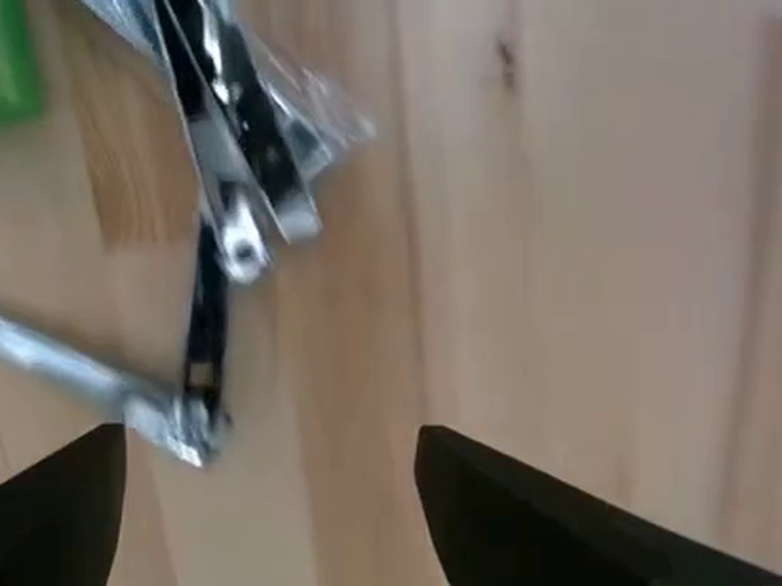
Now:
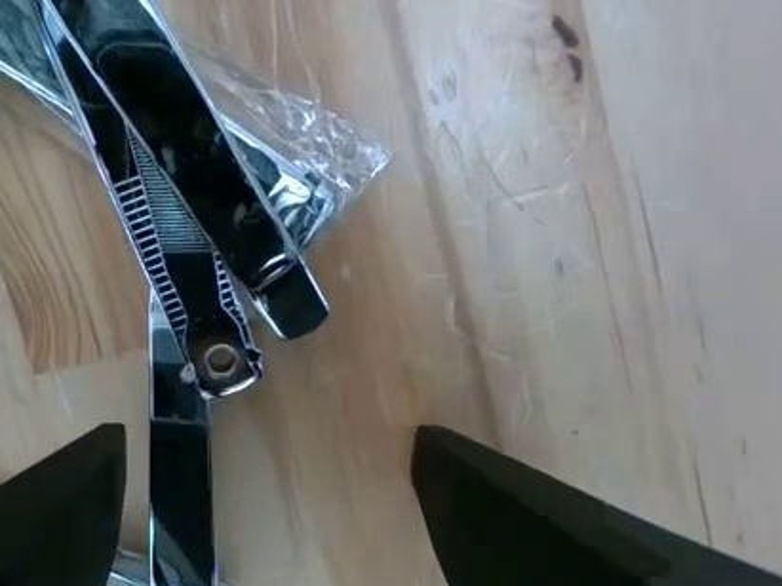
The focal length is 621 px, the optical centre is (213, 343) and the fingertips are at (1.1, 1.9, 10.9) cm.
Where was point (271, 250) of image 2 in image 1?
[288, 183]
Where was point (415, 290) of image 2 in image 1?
[382, 221]
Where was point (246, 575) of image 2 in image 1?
[239, 405]
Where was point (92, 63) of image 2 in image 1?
[188, 41]
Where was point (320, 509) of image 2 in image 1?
[296, 363]
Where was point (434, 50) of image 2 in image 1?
[417, 56]
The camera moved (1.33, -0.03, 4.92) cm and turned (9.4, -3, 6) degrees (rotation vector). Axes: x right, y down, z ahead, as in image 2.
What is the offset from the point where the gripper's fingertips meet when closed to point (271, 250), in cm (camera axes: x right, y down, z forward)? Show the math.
Same point in image 1: (288, 183)
Lens distortion: small
With the camera's turn undone = (288, 183) rotated by (-9.4, 3, -6) degrees = (307, 279)
Parallax in x = 307 - 271 = 36 px
Pixels from centre = 307 - 213 = 94 px
Depth = (focal length * move right - pixels from centre * move ahead) / parallax = (621 * 1.33 - 94 * 4.92) / 36 = (825.93 - 462.48) / 36 = 363.45 / 36 = 10.1 cm
Right of the camera = (x - centre x) * depth / focal length = (271 - 213) * 10.1 / 621 = 0.9 cm
Down from the camera = (y - centre y) * depth / focal length = (250 - 343) * 10.1 / 621 = -1.5 cm
From the fingertips = (right, down, depth) - fingertips = (0.9, -1.5, 10.1) - (1.1, 1.9, 10.9) = (-0.2, -3.4, -0.8) cm
Between the fingers? no
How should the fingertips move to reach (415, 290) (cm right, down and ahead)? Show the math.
Same point in image 1: (382, 221)
Lens distortion: small
With the camera's turn undone = (382, 221) rotated by (-9.4, 3, -6) degrees = (405, 305)
Parallax in y = 305 - 290 = 15 px
Pixels from centre = 305 - 343 = -38 px
Depth = (focal length * move down - pixels from centre * move ahead) / parallax = (621 * (-0.03) - (-38) * 4.92) / 15 = (-18.63 - (-186.96)) / 15 = 168.33 / 15 = 11.2 cm
Right of the camera = (x - centre x) * depth / focal length = (415 - 213) * 11.2 / 621 = 3.6 cm
Down from the camera = (y - centre y) * depth / focal length = (290 - 343) * 11.2 / 621 = -1.0 cm
From the fingertips = (right, down, depth) - fingertips = (3.6, -1.0, 11.2) - (1.1, 1.9, 10.9) = (2.5, -2.9, 0.3) cm
Between the fingers? no
